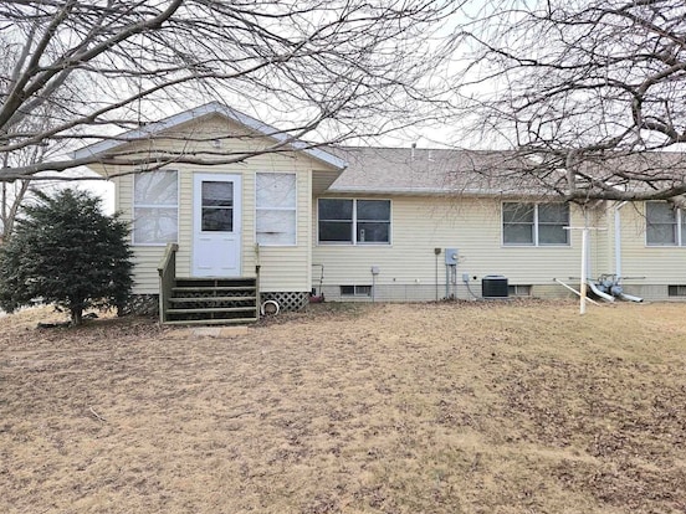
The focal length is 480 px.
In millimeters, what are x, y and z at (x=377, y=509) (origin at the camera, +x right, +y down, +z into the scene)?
(196, 1450, 2737)

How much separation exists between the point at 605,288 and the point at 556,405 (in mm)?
9624

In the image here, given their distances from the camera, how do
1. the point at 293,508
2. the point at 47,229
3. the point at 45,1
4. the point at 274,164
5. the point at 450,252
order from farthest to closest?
the point at 450,252 > the point at 274,164 > the point at 47,229 > the point at 45,1 > the point at 293,508

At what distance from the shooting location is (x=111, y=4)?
3.90 m

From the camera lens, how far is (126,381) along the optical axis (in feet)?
17.2

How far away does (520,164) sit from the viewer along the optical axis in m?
5.12

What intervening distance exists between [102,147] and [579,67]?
321 inches

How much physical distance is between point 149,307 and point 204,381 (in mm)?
5185

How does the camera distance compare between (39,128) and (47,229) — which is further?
(47,229)

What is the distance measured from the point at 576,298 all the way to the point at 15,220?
1295cm

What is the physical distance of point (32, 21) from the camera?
153 inches

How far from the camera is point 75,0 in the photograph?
3678 millimetres

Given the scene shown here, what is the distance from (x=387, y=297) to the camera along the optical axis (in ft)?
42.0

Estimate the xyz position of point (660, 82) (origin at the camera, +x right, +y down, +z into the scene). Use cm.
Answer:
(216, -119, 325)

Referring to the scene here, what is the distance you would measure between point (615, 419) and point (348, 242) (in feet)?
29.5

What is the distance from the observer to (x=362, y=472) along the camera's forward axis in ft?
10.4

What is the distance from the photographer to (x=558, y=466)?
3299 millimetres

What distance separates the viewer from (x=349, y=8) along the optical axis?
3.73 meters

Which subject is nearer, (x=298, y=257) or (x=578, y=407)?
(x=578, y=407)

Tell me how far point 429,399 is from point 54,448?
3.12 meters

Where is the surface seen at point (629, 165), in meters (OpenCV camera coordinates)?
(3.22, -1.03, 5.36)

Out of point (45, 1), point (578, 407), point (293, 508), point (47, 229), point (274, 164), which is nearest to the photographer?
point (293, 508)

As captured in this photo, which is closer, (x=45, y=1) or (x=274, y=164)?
(x=45, y=1)
